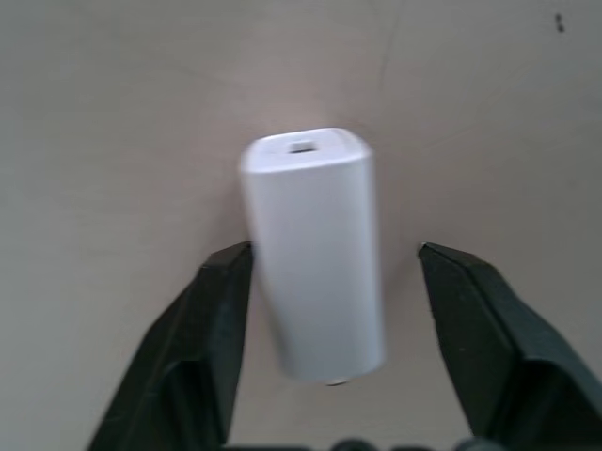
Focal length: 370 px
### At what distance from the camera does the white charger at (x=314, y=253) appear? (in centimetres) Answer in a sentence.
It's roughly 8.8 centimeters from the lens.

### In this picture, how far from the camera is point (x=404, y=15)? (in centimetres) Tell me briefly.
Close to 9.1 centimeters.

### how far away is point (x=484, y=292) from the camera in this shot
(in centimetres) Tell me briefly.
Roughly 7.1 centimeters.

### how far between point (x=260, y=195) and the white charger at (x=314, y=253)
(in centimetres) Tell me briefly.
About 1.9 centimeters.

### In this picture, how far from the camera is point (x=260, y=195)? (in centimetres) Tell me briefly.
Roughly 8.7 centimeters from the viewpoint.

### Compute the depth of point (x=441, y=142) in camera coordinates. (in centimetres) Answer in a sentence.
It's 10.0 centimeters away.

